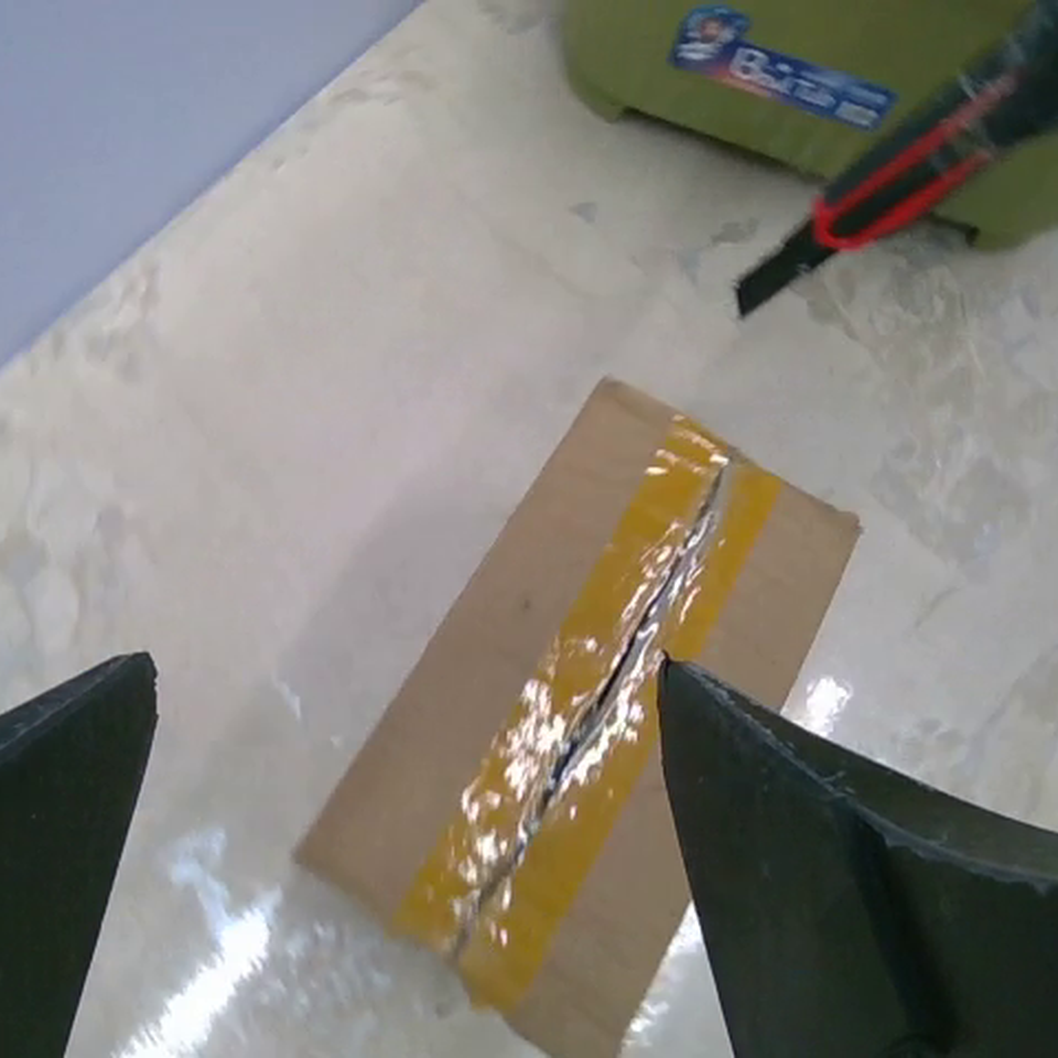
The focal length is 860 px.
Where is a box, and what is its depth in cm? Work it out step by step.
Position in the image: (497, 821)
Endpoints: (451, 959), (763, 471)
Apparent size = √((763 - 451)² + (959 - 471)²) = 579 px
Real size ≈ 19.8 cm
Depth = focal length · real size / apparent size = 860 · 19.8 / 579 = 29.4 cm
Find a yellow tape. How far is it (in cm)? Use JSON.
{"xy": [497, 946], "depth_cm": 25.5}
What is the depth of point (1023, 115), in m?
0.279
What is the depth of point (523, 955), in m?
0.255
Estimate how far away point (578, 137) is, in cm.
54.0
